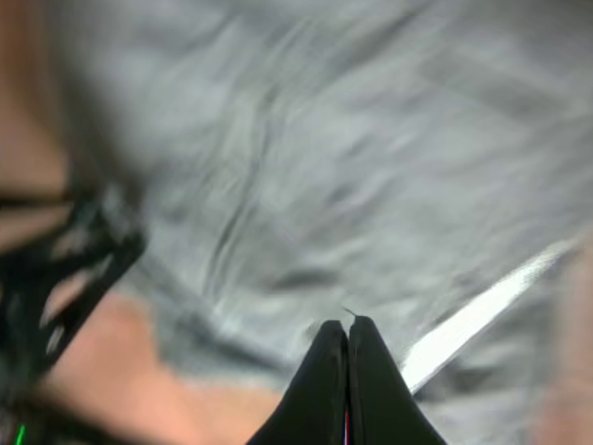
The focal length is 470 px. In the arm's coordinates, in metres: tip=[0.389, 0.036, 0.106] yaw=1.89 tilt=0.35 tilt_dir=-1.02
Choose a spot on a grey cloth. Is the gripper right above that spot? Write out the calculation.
Grey cloth: pixel (350, 92)
Going straight down, the gripper lands at: (445, 137)
Offset right in the image ≈ -0.042 m
Offset up in the image ≈ 0.014 m
Image right, in the arm's axes = (cos(yaw), sin(yaw)) = (cos(1.89), sin(1.89)) = (-0.314, 0.949)
Image up, in the arm's axes = (-sin(yaw), cos(yaw)) = (-0.949, -0.314)
Move = offset right * image right + offset up * image up = -0.042 * (-0.314, 0.949) + 0.014 * (-0.949, -0.314) = (0.000, -0.044) m
Goal = tip + move = (0.389, 0.036) + (0.000, -0.044) = (0.389, -0.008) m
Distance to move = sqrt(0.000^2 + (-0.044)^2) = 0.044 m
Lined up (within 0.02 m)? 0.044 >= 0.02, so no
